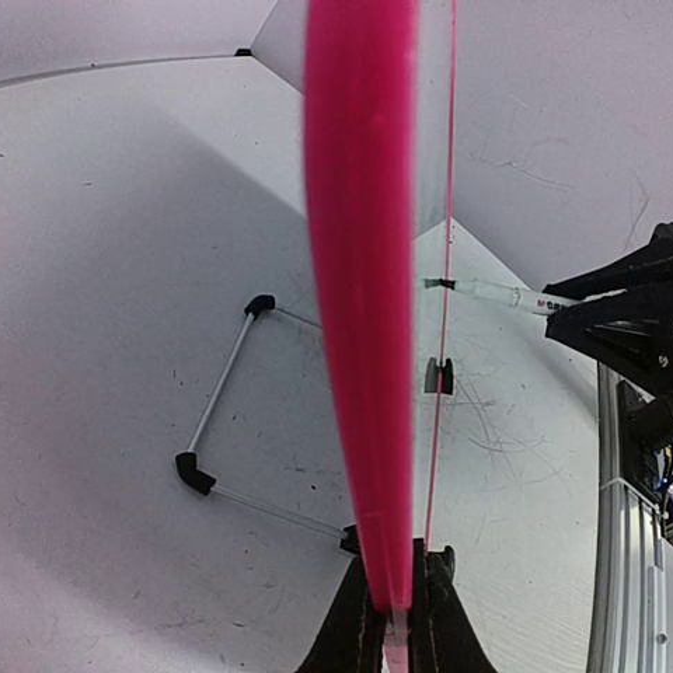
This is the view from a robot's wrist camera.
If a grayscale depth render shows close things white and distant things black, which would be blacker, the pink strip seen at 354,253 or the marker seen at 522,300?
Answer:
The marker.
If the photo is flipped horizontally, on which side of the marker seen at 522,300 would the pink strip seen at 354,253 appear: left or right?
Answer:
Right.
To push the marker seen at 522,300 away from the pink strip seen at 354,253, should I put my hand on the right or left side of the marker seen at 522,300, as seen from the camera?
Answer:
Left.
